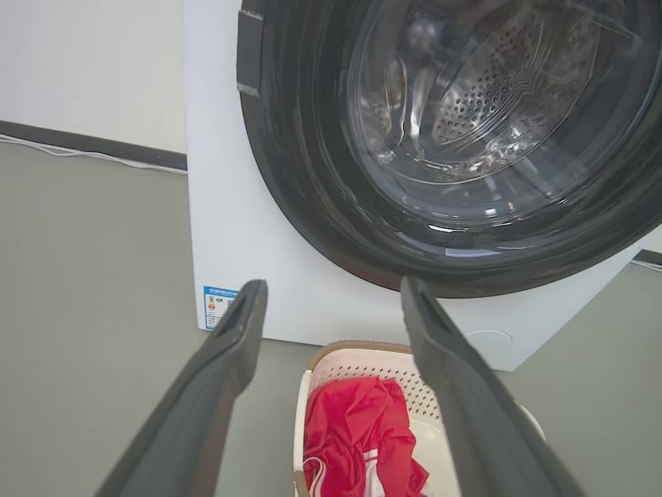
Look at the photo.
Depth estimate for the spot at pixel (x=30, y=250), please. 65.2 centimeters
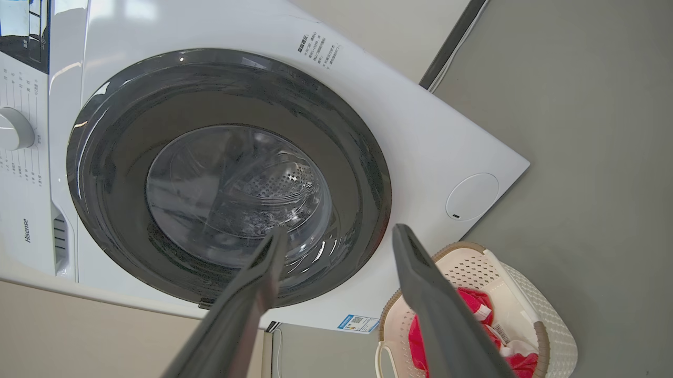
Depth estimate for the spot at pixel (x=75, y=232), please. 41.8 centimeters
